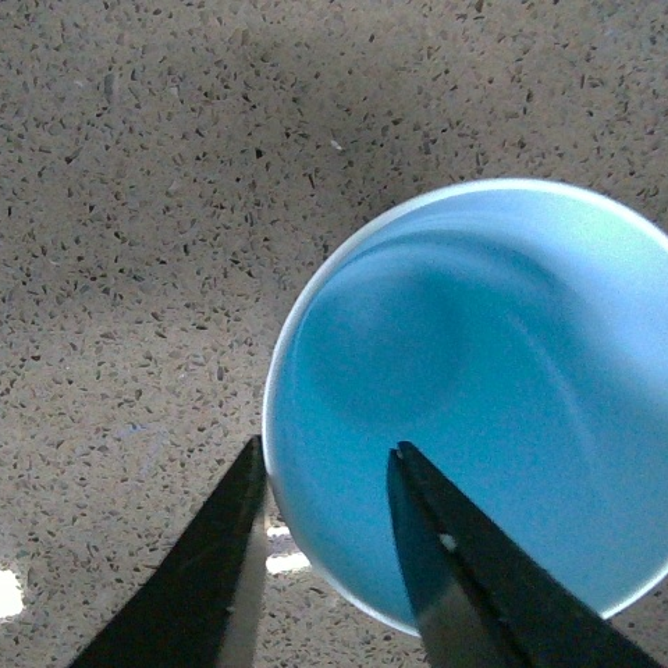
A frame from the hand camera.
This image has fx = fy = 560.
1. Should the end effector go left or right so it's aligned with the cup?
right
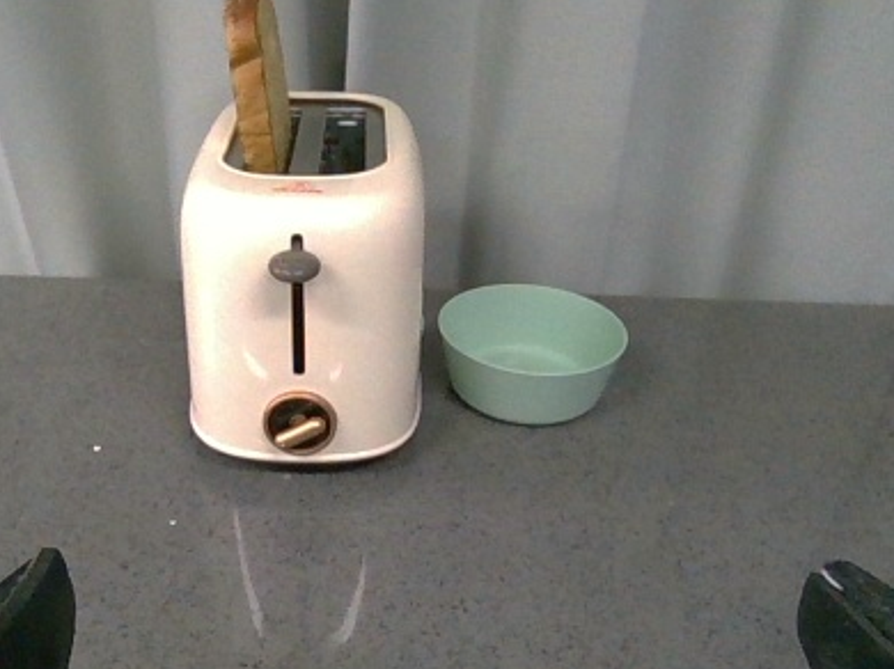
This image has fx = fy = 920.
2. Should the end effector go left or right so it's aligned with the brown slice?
left
